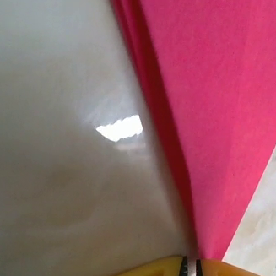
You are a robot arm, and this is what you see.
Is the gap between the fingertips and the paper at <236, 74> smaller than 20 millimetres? Nope
